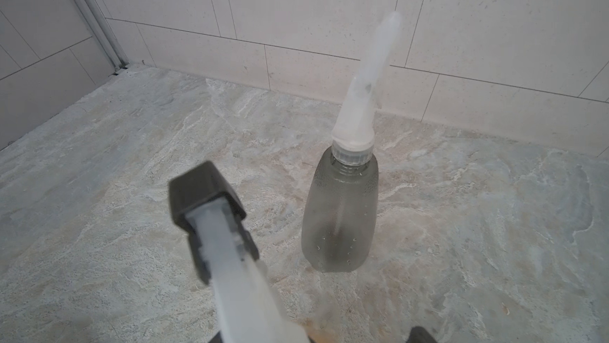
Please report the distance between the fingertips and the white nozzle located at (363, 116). The gap is 117 mm.
